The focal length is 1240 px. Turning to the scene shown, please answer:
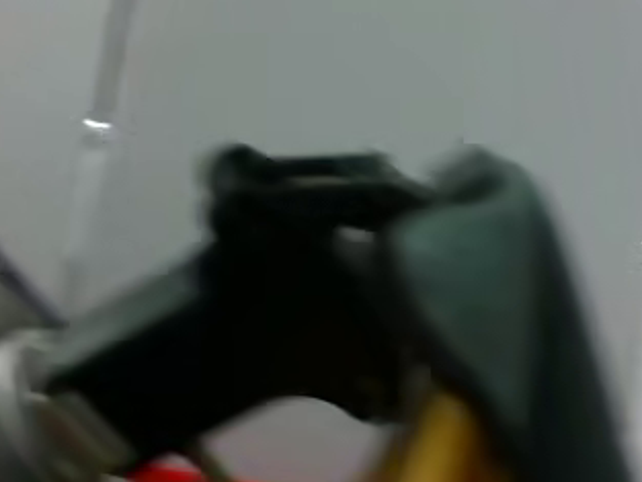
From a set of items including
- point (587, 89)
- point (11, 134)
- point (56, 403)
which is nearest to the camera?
point (56, 403)

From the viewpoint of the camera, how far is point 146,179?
29.91 inches

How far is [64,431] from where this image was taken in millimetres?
385

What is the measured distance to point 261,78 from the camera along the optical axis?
792mm

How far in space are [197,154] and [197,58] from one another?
61mm

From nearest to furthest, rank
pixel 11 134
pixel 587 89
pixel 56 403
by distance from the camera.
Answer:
1. pixel 56 403
2. pixel 11 134
3. pixel 587 89

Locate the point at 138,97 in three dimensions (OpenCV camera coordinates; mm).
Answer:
(-111, -88, 762)

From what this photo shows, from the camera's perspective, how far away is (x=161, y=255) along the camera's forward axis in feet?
2.493

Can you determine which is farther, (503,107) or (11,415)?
(503,107)

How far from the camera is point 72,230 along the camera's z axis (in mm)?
742

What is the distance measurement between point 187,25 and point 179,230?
5.06 inches

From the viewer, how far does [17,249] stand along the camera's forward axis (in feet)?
2.393

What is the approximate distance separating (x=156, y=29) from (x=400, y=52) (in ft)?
0.546

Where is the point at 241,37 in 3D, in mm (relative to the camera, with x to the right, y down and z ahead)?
(-51, -129, 789)

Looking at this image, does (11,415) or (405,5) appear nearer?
(11,415)

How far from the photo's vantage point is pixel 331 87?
809 millimetres

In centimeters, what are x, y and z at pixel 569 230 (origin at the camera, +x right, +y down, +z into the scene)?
(17.5, -0.7, 87.3)

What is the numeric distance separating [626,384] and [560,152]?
0.170 m

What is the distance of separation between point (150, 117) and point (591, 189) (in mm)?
322

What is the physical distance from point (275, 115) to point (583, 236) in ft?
0.798

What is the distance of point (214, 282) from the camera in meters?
0.376

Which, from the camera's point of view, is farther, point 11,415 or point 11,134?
point 11,134

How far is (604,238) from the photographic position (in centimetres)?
88.3
